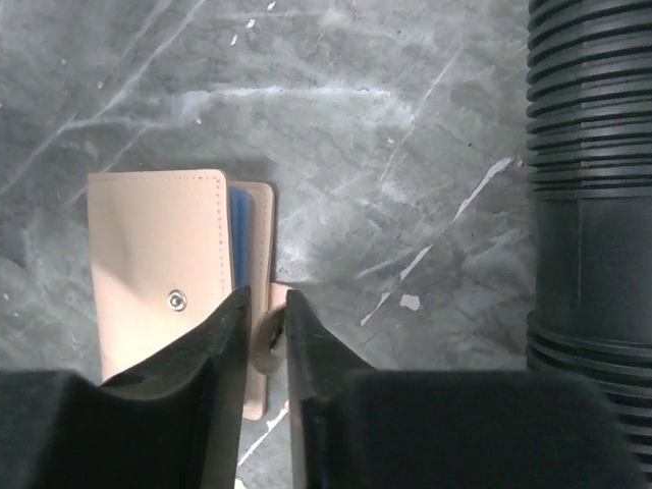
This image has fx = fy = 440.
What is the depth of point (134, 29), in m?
0.19
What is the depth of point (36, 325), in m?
0.23
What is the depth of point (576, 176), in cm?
11.4
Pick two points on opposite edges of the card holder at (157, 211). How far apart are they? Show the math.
Actual size ≈ 7.9 cm
Edge pixels: (93, 277), (270, 265)
Size in pixels = sqrt((270 - 93)^2 + (277 - 265)^2) = 177 px
